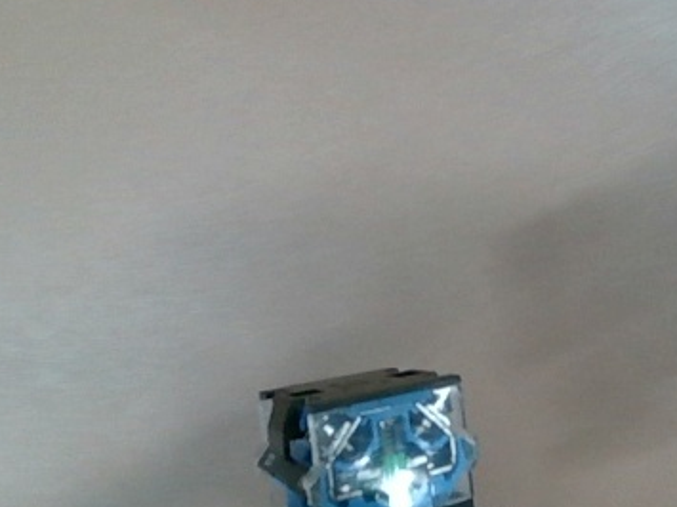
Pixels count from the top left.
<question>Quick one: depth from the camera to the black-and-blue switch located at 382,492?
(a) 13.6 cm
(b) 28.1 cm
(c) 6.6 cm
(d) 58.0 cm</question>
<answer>a</answer>
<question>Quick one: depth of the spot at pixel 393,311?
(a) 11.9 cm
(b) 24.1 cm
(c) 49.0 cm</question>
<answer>b</answer>
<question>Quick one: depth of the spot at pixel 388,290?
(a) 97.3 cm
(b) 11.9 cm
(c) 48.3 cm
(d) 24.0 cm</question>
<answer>d</answer>
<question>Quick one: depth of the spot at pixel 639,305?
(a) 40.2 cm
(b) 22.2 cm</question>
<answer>b</answer>
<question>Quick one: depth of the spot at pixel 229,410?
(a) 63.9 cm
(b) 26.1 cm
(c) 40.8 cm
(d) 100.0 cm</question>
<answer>b</answer>
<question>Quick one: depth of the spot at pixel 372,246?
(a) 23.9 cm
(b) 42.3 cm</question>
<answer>a</answer>
